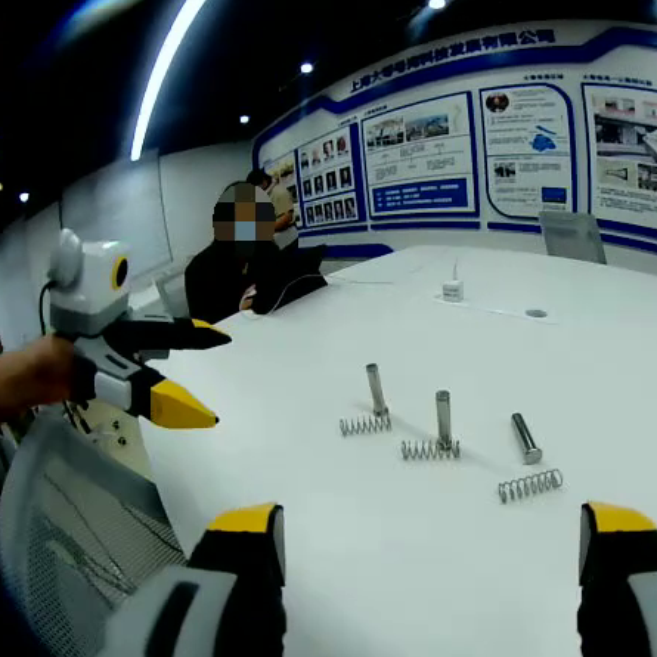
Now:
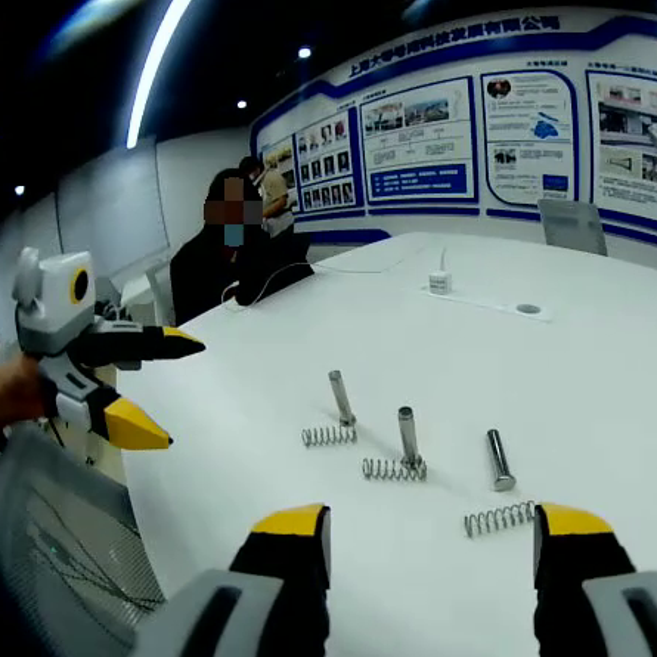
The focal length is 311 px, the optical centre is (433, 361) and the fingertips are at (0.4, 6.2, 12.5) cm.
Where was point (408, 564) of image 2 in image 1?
[448, 531]
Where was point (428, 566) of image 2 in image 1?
[468, 530]
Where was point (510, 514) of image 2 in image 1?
[538, 480]
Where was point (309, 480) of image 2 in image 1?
[349, 464]
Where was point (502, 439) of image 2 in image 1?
[525, 420]
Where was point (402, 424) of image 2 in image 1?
[439, 406]
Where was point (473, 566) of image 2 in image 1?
[507, 529]
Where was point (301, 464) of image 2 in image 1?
[341, 450]
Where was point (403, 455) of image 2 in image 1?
[438, 437]
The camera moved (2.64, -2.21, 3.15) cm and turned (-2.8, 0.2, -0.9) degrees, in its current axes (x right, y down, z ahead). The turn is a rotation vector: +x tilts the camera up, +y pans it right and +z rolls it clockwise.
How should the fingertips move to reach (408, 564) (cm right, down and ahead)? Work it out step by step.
Match in image 1: (448, 531)
Lens distortion: too large to triangulate
Depth by eye ≈ 17.4 cm
Right of the camera ≈ -1.7 cm
Down from the camera ≈ 13.5 cm
From the fingertips = (right, down, depth) − fingertips = (-1.7, 13.5, 17.4) − (0.4, 6.2, 12.5) = (-2.1, 7.3, 4.9) cm
Is that point where the fingertips would close? no
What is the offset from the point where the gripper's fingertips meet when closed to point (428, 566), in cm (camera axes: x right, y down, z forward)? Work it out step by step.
Match in image 1: (468, 530)
Lens distortion: too large to triangulate
Depth by eye ≈ 17.2 cm
Right of the camera ≈ -0.3 cm
Down from the camera ≈ 13.4 cm
From the fingertips = (right, down, depth) − fingertips = (-0.3, 13.4, 17.2) − (0.4, 6.2, 12.5) = (-0.7, 7.2, 4.7) cm
Is that point where the fingertips would close? no
